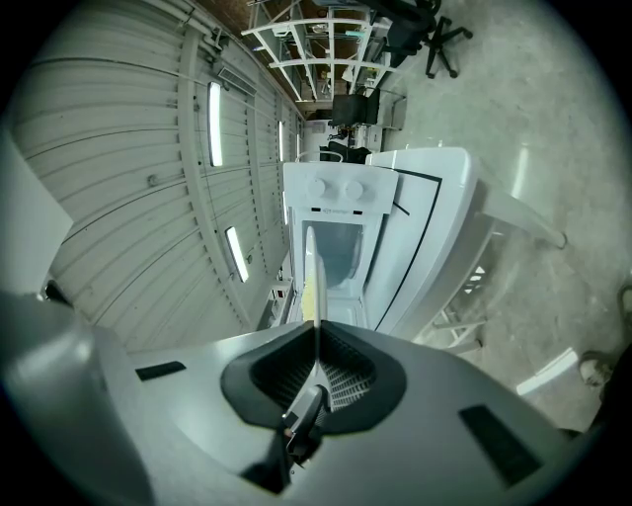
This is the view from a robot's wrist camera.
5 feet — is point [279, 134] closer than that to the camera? no
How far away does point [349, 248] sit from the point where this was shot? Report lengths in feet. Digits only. 2.3
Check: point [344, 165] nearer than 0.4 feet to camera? no
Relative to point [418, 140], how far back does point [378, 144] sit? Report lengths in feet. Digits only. 3.6
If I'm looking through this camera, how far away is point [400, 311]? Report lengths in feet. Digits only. 0.9
